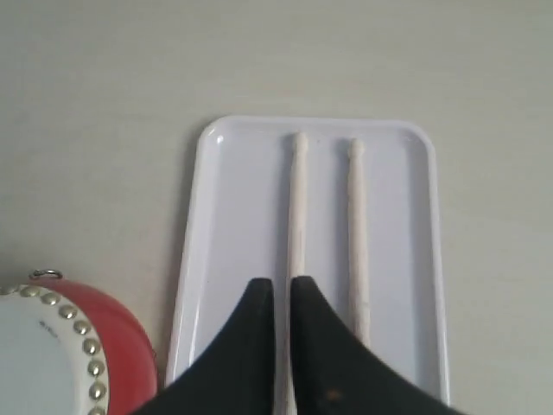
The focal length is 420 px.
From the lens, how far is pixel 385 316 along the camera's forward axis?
12.50 inches

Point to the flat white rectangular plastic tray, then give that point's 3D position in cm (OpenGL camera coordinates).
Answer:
(234,243), at (-3.3, -4.1, -33.9)

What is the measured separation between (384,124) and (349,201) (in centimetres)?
7.4

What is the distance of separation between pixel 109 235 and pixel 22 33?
217 millimetres

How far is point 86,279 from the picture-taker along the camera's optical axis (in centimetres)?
33.5

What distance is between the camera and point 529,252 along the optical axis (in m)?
0.33

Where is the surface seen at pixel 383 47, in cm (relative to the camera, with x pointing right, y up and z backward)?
(9.7, 13.0, -38.7)

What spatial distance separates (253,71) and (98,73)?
0.14 m

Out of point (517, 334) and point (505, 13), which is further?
point (505, 13)

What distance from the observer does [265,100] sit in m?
0.38

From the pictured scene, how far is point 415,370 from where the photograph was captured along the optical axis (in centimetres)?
30.5

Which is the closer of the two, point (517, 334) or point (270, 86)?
point (517, 334)

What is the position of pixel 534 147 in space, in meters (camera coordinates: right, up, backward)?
(0.213, 0.037, -0.354)

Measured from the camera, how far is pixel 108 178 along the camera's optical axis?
36.0 cm

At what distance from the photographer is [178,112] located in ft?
1.24

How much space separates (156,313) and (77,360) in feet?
0.37

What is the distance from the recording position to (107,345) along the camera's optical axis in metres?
0.23
